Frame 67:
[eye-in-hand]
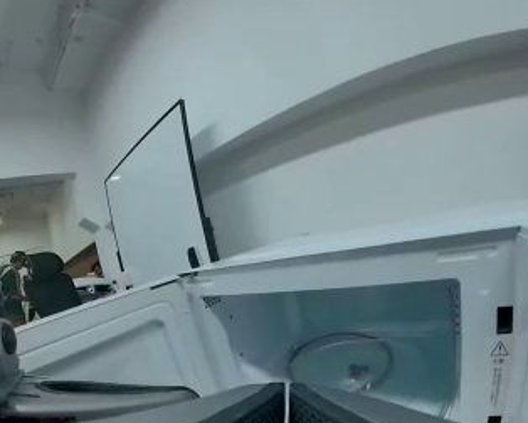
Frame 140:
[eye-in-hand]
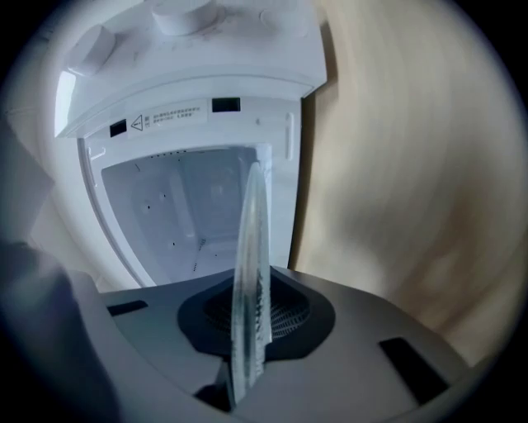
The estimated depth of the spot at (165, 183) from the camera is 23 centimetres.
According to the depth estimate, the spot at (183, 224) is 31 centimetres from the camera.
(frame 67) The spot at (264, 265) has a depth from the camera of 24 centimetres.
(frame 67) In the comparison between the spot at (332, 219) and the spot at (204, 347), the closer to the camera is the spot at (204, 347).
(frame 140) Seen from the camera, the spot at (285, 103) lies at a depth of 9 centimetres.
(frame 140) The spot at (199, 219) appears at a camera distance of 37 centimetres.
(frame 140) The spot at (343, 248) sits 10 centimetres from the camera.
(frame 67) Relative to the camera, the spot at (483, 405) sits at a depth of 12 centimetres.
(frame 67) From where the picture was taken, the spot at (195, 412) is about 7 centimetres away.
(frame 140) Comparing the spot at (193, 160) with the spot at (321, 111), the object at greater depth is the spot at (193, 160).
